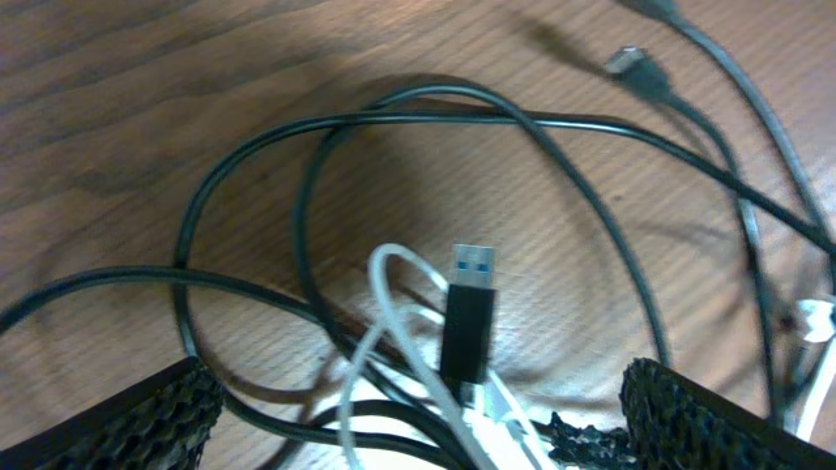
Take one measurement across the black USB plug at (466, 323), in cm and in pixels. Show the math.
Real size ≈ 1.3 cm
Edges: (445, 321), (490, 326)
Apparent size = √((490 - 445)² + (326 - 321)²) = 45 px
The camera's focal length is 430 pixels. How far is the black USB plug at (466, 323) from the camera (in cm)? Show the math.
Depth = focal length × real size / apparent size = 430 × 1.3 / 45 = 12.4 cm
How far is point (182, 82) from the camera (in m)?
0.137
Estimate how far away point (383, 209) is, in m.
0.153
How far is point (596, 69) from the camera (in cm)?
16.8
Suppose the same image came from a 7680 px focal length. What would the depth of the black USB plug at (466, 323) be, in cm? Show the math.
Depth = focal length × real size / apparent size = 7680 × 1.3 / 45 = 221.9 cm
